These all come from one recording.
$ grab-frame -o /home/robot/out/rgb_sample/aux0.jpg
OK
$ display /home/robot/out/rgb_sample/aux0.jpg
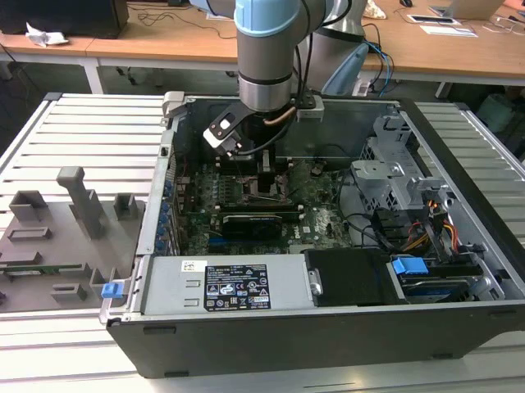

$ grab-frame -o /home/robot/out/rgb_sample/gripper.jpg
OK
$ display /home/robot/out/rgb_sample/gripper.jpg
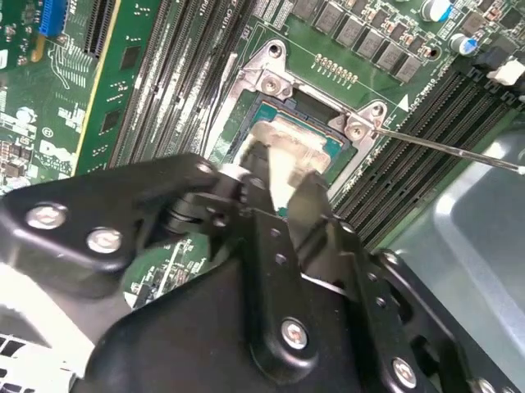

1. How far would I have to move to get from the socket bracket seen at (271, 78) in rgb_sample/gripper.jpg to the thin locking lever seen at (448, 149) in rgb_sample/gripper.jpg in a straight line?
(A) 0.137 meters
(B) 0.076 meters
B
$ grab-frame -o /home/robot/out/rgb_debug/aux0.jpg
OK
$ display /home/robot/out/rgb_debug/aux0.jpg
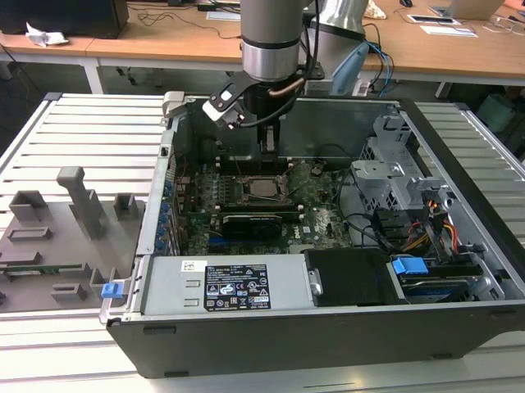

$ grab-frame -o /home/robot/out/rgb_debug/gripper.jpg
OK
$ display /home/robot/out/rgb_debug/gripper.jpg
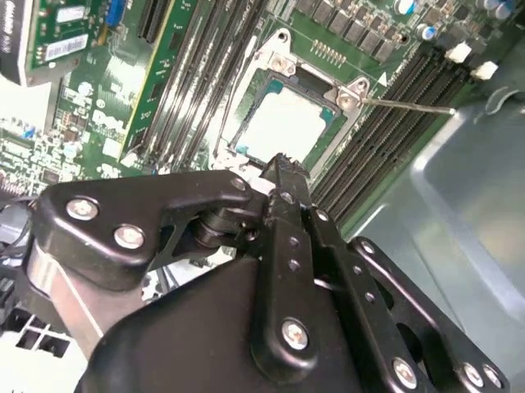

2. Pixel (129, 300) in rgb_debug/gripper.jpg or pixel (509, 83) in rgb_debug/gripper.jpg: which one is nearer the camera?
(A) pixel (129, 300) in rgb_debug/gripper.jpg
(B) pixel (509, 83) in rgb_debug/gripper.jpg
A
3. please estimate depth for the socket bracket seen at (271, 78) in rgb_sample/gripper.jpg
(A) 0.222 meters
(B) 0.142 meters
B
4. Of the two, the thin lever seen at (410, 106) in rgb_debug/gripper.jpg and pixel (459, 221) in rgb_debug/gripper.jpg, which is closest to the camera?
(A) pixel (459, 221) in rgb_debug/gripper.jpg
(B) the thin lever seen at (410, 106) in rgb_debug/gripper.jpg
A
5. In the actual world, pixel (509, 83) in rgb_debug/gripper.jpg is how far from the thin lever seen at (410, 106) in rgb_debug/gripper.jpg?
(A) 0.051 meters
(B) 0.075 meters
A
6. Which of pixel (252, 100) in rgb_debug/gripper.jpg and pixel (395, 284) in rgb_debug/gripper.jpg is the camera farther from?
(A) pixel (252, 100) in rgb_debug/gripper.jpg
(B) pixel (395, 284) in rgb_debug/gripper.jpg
A
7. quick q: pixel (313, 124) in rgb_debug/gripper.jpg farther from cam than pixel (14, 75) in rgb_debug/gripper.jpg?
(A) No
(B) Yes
B
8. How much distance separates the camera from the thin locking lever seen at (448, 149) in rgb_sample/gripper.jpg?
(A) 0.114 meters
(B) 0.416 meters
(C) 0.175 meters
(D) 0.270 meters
A
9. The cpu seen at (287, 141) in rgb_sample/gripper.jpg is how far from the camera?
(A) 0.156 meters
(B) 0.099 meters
A
